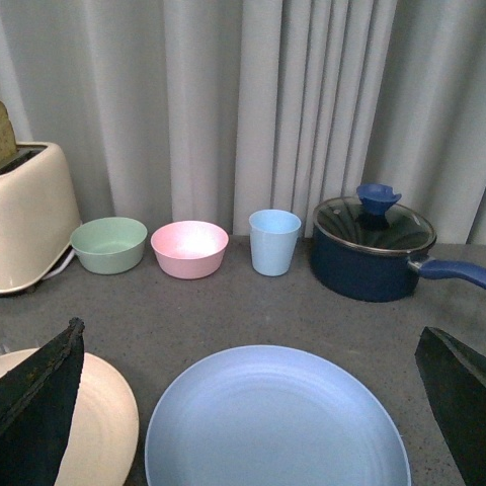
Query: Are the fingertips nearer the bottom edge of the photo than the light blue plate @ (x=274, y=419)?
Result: No.
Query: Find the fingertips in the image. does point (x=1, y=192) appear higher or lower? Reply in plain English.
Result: In the image, point (x=1, y=192) appears higher than the fingertips.
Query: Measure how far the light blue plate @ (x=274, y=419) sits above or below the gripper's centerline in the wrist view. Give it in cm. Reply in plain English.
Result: A correction of 26.4 centimeters down.
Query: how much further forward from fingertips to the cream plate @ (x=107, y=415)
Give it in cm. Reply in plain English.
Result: 17.0 centimeters more.
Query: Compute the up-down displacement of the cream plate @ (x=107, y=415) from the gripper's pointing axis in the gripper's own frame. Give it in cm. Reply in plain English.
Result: Move 25.4 centimeters down.
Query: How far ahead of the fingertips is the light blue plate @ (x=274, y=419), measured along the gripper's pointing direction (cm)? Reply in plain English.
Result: Roughly 17.4 centimeters.
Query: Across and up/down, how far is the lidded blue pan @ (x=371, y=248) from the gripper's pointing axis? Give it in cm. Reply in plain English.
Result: The in-plane displacement from the gripper axis to the lidded blue pan @ (x=371, y=248) amounts to 18.7 centimeters right and 18.3 centimeters down.
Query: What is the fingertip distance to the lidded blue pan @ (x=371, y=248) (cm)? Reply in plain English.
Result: The fingertips are 44.6 centimeters from the lidded blue pan.
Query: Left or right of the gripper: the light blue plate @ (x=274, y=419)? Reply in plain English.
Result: Easy: right.
